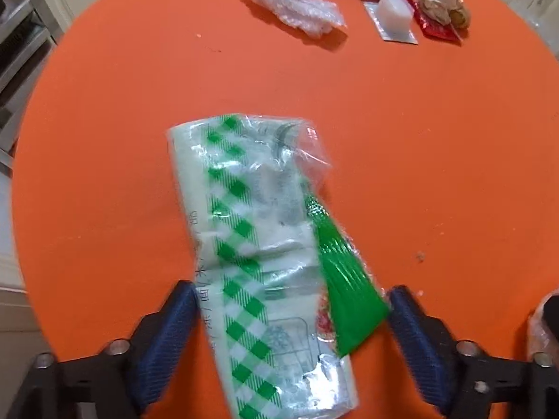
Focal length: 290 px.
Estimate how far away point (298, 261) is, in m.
0.104
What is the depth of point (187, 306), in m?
0.097
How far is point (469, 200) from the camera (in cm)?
13.8
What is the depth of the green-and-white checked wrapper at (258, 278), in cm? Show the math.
Actual span ~ 4.5 cm
Edge pixels: (197, 292), (319, 266)
Span in the image = sqrt((319 - 197)**2 + (292 - 266)**2) = 125 px
Depth = focal length * actual span / span in the image = 290 * 4.5 / 125 = 10.4 cm
